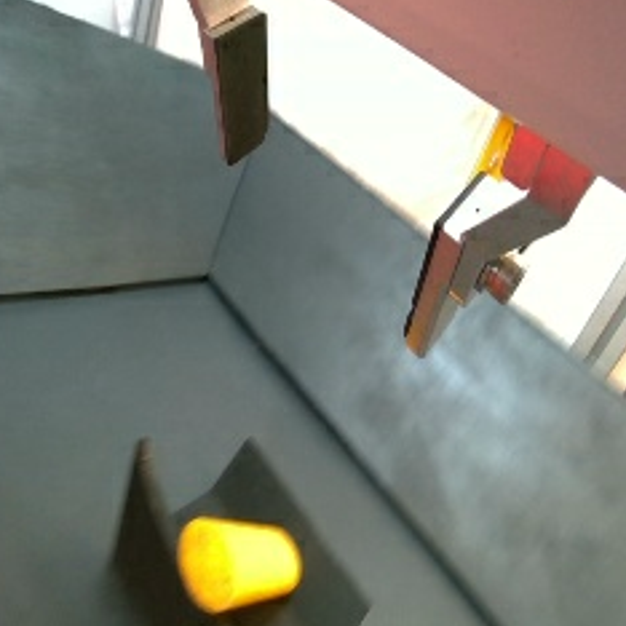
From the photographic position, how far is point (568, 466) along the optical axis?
0.38 metres

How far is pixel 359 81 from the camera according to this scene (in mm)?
610

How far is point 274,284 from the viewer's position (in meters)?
0.49

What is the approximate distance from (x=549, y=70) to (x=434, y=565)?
0.36 m

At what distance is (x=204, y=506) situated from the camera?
29.1 centimetres

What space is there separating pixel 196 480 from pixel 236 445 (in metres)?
0.05

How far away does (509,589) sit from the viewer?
34.8 cm

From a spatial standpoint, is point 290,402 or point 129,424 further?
point 290,402

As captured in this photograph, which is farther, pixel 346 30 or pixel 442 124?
pixel 346 30

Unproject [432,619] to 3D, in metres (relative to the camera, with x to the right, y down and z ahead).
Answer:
(0.091, 0.176, 0.324)

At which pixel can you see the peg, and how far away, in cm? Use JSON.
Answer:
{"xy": [242, 563], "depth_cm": 19.3}

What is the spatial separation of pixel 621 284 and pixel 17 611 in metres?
0.54

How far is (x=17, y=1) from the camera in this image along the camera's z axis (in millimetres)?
362

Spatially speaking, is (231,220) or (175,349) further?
(231,220)

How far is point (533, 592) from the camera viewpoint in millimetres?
345

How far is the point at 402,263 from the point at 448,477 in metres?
0.18

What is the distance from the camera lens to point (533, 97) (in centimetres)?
6.4

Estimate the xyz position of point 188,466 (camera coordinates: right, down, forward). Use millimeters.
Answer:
(-96, 88, 318)
